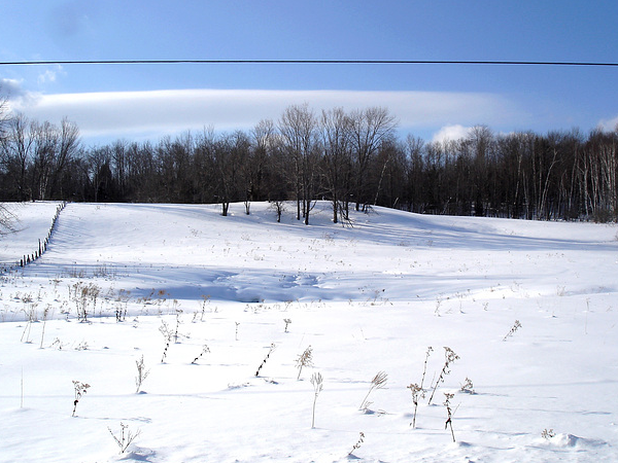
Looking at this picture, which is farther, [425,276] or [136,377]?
[425,276]

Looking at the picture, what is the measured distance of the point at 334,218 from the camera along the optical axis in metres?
46.8

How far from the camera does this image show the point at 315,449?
3210 millimetres

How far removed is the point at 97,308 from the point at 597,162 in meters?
72.1

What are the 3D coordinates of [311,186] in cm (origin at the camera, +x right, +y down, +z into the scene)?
(27, -486, 4505)

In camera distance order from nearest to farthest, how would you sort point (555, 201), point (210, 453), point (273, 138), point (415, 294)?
point (210, 453) < point (415, 294) < point (273, 138) < point (555, 201)

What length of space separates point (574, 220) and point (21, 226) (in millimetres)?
69674

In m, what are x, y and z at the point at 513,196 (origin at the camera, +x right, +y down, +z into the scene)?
(34.92, -6.10, 71.93)

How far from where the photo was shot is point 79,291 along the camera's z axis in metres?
13.4

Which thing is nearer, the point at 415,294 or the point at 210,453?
the point at 210,453

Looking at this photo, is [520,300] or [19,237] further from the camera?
[19,237]

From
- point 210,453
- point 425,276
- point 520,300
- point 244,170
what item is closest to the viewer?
point 210,453

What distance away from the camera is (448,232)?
4534 centimetres

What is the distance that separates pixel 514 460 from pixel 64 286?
1538 centimetres

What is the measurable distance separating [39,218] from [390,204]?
55093 mm

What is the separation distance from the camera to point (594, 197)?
2329 inches

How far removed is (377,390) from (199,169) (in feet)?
184

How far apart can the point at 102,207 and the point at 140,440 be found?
44.4 meters

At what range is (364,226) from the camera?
45.0 meters

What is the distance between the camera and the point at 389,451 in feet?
10.4

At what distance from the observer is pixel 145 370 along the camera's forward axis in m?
5.36

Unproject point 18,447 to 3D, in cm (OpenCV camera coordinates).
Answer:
(-219, 162, 310)

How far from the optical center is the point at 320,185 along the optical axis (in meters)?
45.1
